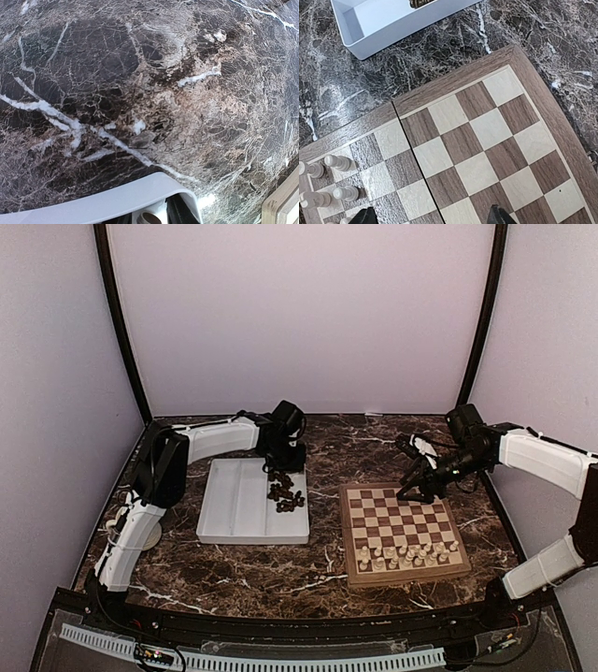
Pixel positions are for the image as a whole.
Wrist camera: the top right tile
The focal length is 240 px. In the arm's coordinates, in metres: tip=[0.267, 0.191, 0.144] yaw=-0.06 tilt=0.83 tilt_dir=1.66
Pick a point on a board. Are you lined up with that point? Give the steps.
Board: at (487, 140)
Spot straight below the gripper: (452, 204)
Error right in the picture ≈ 0.033 m
Error up in the picture ≈ 0.055 m
Picture right, in the arm's axes = (cos(yaw), sin(yaw)) = (cos(-0.06), sin(-0.06)) = (0.998, -0.060)
Picture up, in the arm's axes = (-sin(yaw), cos(yaw)) = (0.060, 0.998)
Move = error right * picture right + error up * picture up = 0.033 * (0.998, -0.060) + 0.055 * (0.060, 0.998) = (0.036, 0.053) m
Target = tip + move = (0.267, 0.191) + (0.036, 0.053) = (0.303, 0.244) m
Distance to move = sqrt(0.036^2 + 0.053^2) = 0.064 m
Lined up (within 0.02 m)? 0.064 >= 0.02, so no
